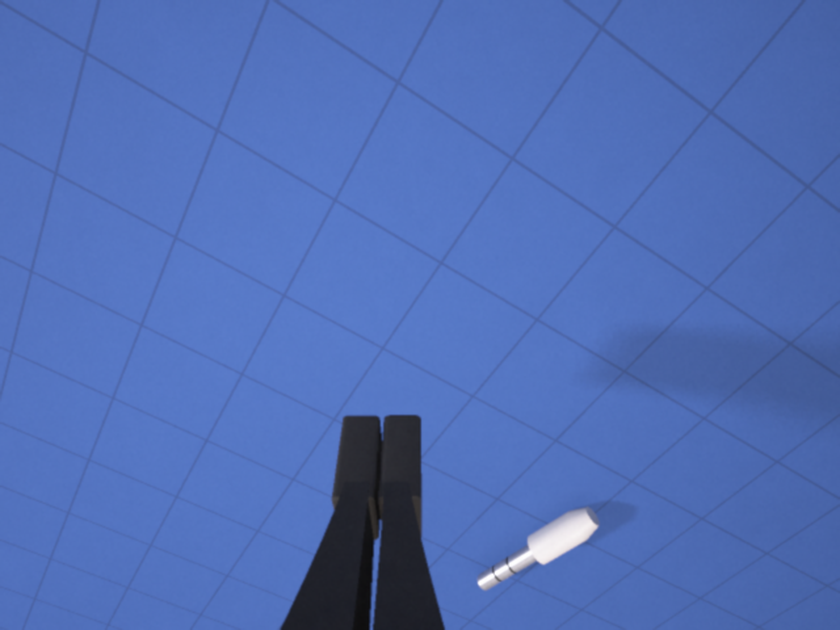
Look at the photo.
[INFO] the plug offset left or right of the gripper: 5.5cm right.
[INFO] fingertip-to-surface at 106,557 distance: 17.1cm.
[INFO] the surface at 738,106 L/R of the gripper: Right.
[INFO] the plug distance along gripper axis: 0.8cm.
